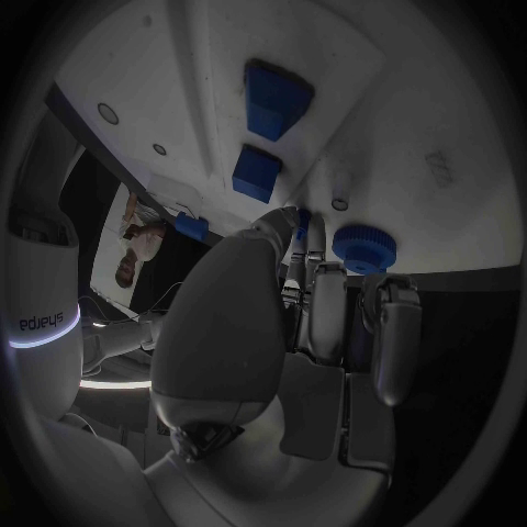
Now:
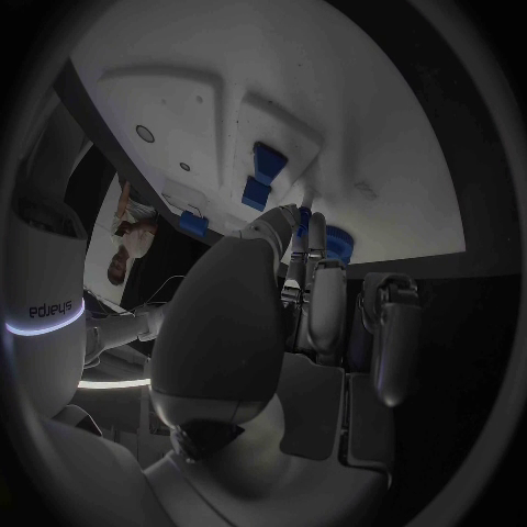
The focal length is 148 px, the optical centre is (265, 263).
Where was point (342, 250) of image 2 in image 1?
[381, 259]
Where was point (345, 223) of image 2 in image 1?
[390, 220]
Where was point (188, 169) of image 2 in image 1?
[164, 153]
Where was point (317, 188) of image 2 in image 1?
[358, 160]
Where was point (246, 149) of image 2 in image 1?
[231, 88]
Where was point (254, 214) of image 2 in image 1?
[255, 209]
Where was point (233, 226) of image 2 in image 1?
[234, 227]
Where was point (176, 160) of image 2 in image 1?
[148, 143]
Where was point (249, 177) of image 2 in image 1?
[244, 146]
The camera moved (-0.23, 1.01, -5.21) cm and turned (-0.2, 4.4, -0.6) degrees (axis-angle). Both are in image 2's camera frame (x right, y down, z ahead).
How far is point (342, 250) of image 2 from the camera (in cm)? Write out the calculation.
Same point in image 1: (381, 259)
Lens distortion: too large to triangulate
Depth by eye: about 16.0 cm
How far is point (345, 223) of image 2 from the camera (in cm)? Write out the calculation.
Same point in image 1: (390, 220)
Lens distortion: too large to triangulate
Depth by eye: about 13.6 cm
